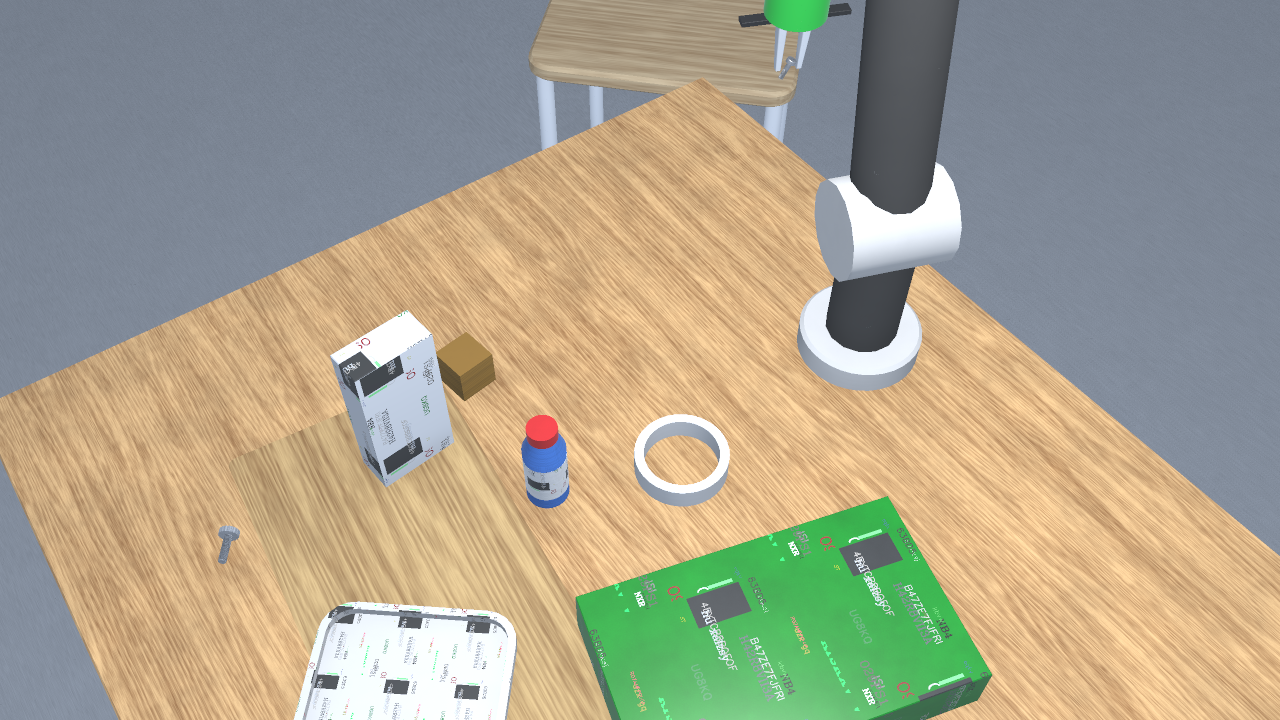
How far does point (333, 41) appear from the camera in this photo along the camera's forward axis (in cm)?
267.1

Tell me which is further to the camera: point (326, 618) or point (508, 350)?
point (508, 350)

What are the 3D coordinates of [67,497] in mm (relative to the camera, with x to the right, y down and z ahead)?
(-565, 136, 1146)

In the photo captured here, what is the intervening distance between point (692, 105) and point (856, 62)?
4.027 ft

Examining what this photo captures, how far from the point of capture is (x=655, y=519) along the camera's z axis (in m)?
1.134

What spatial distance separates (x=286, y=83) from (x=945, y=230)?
1.894 meters

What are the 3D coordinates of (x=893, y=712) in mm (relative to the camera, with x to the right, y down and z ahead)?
(209, 290, 957)

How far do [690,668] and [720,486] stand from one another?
8.77 inches

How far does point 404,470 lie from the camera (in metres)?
1.156

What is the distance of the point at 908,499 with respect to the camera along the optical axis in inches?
45.30

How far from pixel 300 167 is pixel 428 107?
0.311m

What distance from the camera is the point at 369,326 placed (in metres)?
1.288

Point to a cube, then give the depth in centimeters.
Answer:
(465,366), 119.6 centimeters

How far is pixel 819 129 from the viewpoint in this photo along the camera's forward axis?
8.158 feet

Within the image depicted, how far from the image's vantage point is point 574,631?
1.057 meters

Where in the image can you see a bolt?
(227, 538)

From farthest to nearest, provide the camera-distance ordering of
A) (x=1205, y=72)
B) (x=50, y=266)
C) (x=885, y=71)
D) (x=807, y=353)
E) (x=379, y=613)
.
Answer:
(x=1205, y=72)
(x=50, y=266)
(x=807, y=353)
(x=379, y=613)
(x=885, y=71)

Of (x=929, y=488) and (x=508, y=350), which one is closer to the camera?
(x=929, y=488)

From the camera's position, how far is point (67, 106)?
2519 mm
